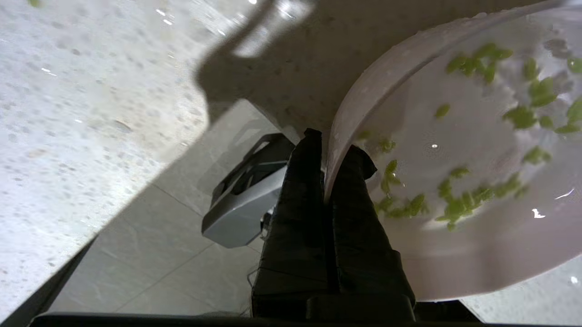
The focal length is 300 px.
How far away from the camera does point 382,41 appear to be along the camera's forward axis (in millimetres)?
125

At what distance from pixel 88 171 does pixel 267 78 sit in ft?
0.363

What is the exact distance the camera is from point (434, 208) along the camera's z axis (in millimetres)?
164

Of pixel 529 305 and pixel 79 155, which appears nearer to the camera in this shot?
pixel 79 155

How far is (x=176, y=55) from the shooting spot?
125mm

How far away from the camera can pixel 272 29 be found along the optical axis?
0.120 metres

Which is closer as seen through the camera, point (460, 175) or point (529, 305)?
point (460, 175)

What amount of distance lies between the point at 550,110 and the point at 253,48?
13.5cm

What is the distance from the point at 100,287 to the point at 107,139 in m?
2.062

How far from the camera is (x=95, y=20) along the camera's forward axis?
11.6 centimetres

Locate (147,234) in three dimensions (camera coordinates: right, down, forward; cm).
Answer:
(-70.8, 32.6, 146.1)

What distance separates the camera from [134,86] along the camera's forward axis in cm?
13.3

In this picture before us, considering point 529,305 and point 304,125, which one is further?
point 529,305

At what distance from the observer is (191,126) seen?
14.6cm

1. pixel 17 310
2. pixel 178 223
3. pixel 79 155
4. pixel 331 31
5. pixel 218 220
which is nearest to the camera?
pixel 331 31

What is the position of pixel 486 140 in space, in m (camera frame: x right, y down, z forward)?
(0.099, -0.014, 0.150)

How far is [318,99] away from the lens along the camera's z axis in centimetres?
14.0

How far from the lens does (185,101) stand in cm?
13.8

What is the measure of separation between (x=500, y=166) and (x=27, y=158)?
246 millimetres

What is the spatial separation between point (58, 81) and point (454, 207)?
20.3cm

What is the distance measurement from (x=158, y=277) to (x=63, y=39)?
1836 millimetres

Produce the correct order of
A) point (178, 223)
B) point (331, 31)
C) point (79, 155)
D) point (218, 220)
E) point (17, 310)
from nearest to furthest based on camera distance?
point (331, 31) → point (79, 155) → point (17, 310) → point (218, 220) → point (178, 223)

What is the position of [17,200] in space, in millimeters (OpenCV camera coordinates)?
(-157, 19, 171)
